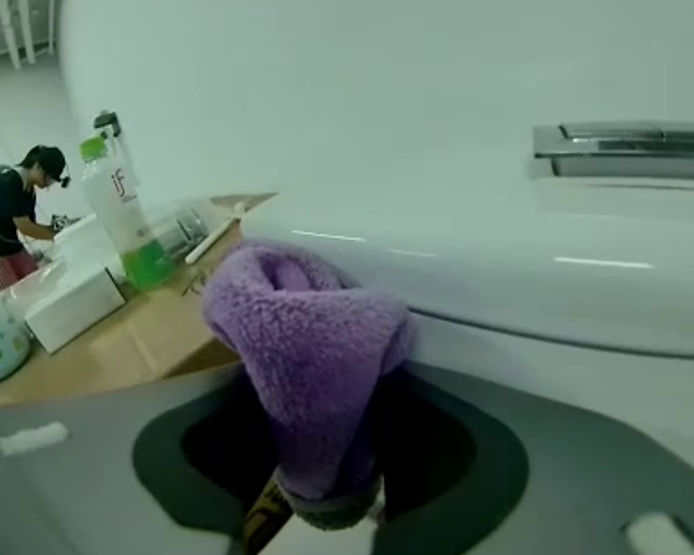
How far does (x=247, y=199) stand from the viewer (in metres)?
0.510

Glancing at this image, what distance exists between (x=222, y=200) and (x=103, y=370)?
49.1 cm

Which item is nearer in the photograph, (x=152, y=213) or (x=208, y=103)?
(x=152, y=213)

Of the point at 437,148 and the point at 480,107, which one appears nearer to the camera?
the point at 480,107

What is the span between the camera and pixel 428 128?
0.281 metres

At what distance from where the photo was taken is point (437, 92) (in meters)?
0.249

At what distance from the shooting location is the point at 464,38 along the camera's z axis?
0.197m

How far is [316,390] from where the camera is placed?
0.078 m

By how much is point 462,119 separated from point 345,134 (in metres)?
0.163

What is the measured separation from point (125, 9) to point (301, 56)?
84.5cm

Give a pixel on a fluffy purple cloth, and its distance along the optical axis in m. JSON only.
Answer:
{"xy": [303, 343], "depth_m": 0.075}

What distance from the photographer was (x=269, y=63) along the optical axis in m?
0.334

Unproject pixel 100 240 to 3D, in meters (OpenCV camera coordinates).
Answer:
(-0.357, -0.038, 0.306)

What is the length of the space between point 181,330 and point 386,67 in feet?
1.133

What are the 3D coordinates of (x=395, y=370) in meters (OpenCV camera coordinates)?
(0.016, 0.031, 0.089)

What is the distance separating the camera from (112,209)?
0.240 metres

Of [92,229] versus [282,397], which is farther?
[92,229]

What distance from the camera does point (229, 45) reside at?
347 mm

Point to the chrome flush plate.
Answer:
[646, 148]
